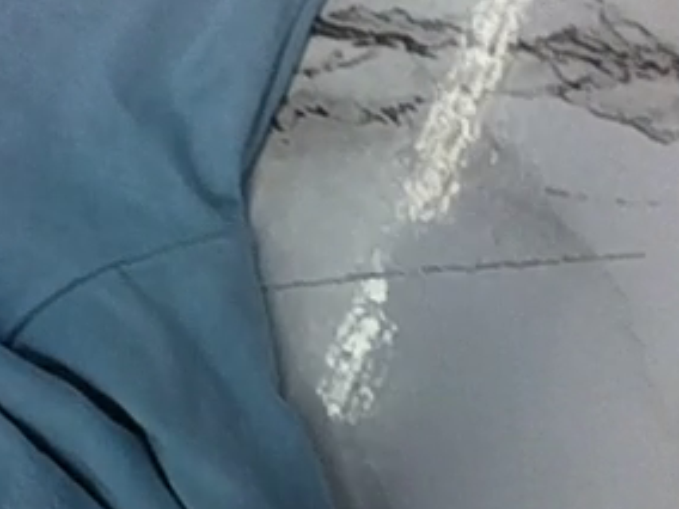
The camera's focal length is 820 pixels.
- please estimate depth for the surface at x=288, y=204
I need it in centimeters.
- That's 15.3 cm.
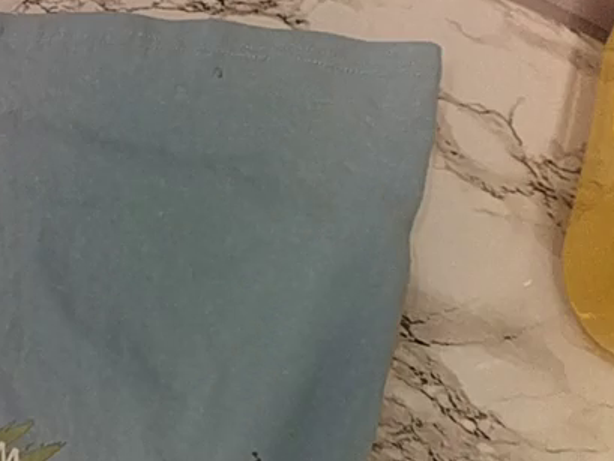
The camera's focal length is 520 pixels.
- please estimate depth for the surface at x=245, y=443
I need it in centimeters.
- That's 19.1 cm.
